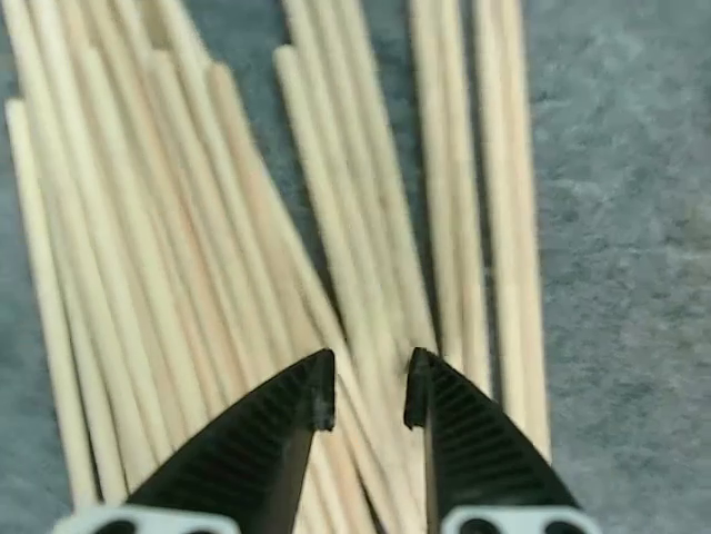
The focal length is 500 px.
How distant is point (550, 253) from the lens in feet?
0.428

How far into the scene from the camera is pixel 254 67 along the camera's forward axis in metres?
0.124

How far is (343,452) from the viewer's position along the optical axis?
13.1 centimetres

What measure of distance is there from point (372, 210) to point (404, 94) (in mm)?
30

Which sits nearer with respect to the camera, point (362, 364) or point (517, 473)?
point (517, 473)

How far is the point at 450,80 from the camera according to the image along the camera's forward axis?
12.3cm

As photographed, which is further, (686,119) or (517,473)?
(686,119)

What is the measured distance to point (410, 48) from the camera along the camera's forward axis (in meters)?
0.125

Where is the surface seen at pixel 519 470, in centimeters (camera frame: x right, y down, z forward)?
(2.6, 3.5, 8.6)

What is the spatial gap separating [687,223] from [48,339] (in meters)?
0.165

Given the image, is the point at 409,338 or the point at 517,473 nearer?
the point at 517,473

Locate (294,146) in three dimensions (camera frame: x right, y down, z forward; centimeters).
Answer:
(-1.9, -3.0, 12.6)

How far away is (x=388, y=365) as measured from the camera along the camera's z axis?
0.425 feet

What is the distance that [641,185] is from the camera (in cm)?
13.0

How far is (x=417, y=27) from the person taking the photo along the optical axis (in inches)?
4.83

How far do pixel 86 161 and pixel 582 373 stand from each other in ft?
0.442

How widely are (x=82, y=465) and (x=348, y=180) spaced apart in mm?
98

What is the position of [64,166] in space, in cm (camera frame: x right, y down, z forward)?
(-7.1, -2.4, 11.8)

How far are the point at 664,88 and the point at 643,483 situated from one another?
4.12 inches

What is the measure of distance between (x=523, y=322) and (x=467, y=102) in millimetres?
58

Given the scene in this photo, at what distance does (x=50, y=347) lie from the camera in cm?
12.4
